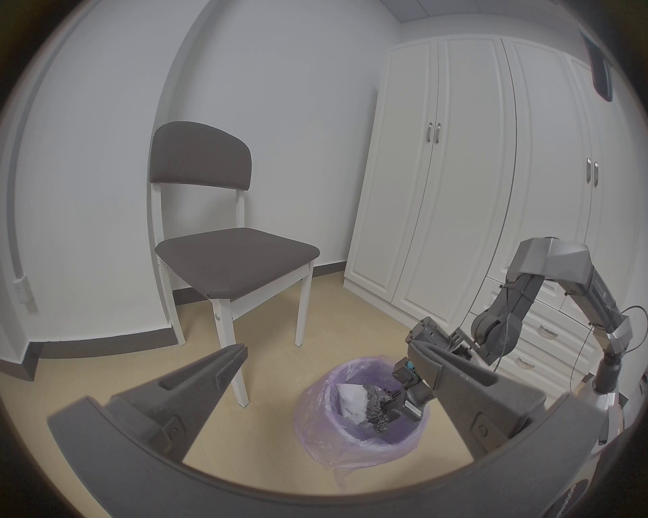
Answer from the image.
The depth at point (255, 156) is 0.760 meters.
In this photo, of point (192, 126) and point (358, 335), the more distant one is point (358, 335).
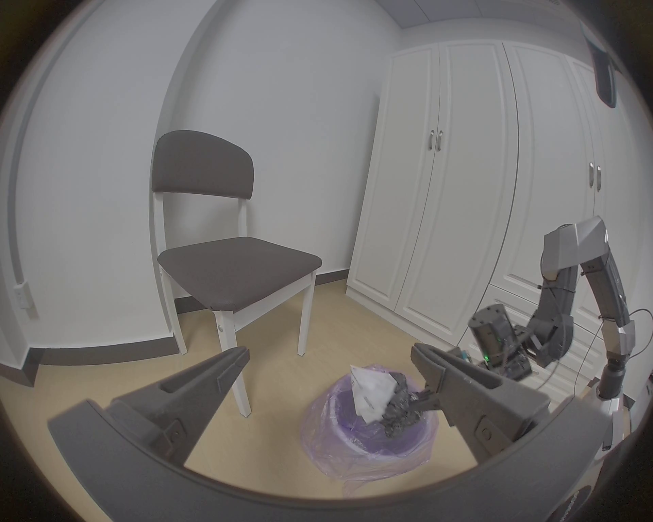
The depth at point (338, 304) is 1.139 meters.
In this photo, of point (478, 289) and point (350, 189), the more distant one is point (350, 189).
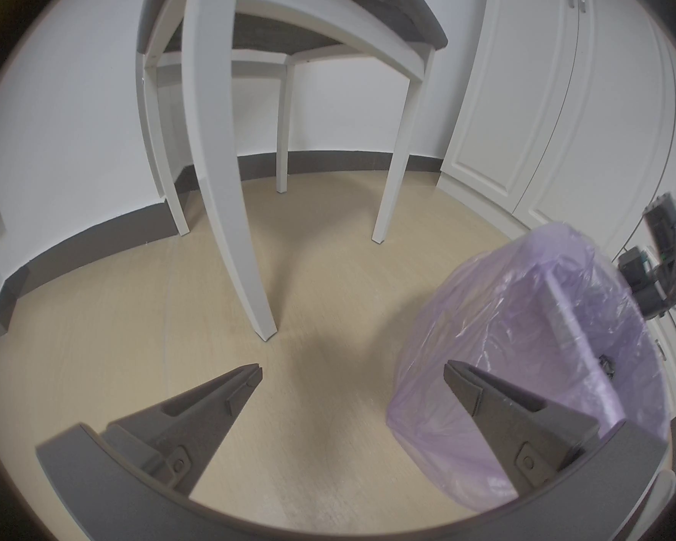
The depth at point (187, 246) is 0.395 meters.
In this photo, of point (342, 412) and point (225, 411), the more distant one is point (342, 412).
